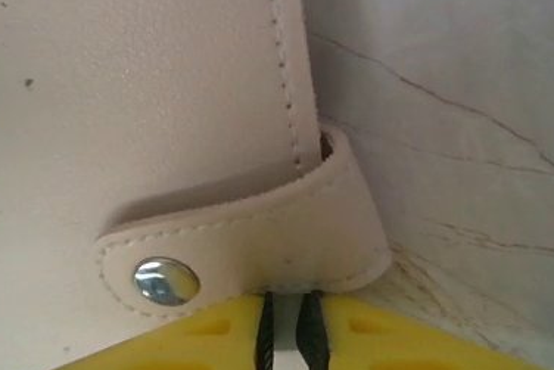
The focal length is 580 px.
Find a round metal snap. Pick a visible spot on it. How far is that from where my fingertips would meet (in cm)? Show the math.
Where the fingertips would meet: pixel (289, 325), depth ~ 9.3 cm
Round metal snap: pixel (164, 280), depth ~ 8.7 cm
Ahead = object depth - fingertip depth = 8.7 - 9.3 = -0.6 cm
Right of the fingertips ~ -1.9 cm
Down from the fingertips ~ -0.9 cm
Straight-line distance = sqrt(ahead**2 + right**2 + down**2) = sqrt((-0.6)**2 + (-1.9)**2 + (-0.9)**2) = 2.2 cm
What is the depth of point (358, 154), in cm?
8.7
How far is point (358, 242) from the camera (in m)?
0.083
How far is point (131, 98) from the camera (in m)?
0.078
